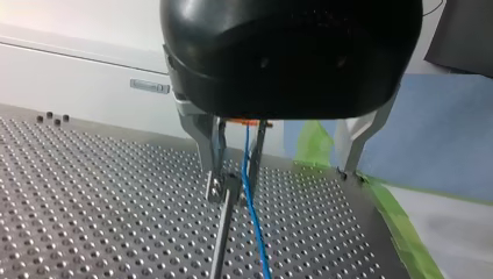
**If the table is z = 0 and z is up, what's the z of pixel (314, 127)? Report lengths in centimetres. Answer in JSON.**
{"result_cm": 6.4}

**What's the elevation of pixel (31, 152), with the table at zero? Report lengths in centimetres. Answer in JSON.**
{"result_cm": 0.0}

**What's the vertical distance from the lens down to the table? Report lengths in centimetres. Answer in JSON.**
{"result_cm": 22.1}

